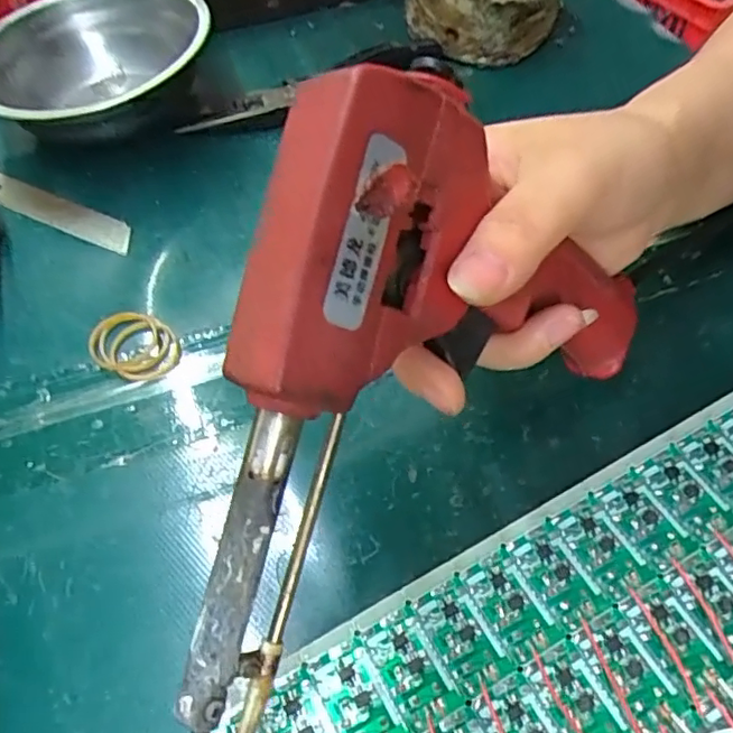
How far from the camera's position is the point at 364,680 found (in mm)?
200

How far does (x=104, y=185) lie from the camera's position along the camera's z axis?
0.335m

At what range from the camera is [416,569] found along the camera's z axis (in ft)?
0.761

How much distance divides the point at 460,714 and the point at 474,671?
1.3 centimetres

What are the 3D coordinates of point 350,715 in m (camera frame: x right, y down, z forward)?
(-0.005, 0.107, 0.195)

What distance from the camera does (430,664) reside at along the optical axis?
7.96 inches

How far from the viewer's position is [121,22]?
1.217 feet

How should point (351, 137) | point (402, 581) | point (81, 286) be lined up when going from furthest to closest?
point (81, 286)
point (402, 581)
point (351, 137)

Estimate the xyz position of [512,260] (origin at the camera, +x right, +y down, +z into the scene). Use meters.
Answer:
(0.038, -0.027, 0.171)

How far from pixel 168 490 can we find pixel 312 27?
0.314m

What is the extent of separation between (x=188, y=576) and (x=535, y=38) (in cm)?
35.5

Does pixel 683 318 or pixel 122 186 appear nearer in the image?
pixel 683 318

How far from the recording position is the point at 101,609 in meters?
0.228

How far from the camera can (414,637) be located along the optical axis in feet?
0.680

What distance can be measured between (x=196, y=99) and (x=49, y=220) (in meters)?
0.104

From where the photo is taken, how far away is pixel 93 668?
0.216 metres

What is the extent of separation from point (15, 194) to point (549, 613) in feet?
1.044

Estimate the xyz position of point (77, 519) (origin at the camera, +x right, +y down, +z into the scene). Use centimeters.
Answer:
(-10.8, 5.7, 24.4)

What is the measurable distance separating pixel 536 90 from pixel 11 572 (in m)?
0.385

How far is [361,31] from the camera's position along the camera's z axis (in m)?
0.431

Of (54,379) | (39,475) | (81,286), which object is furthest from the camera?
(81,286)

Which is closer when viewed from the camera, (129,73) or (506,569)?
(506,569)

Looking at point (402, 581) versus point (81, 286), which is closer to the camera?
point (402, 581)
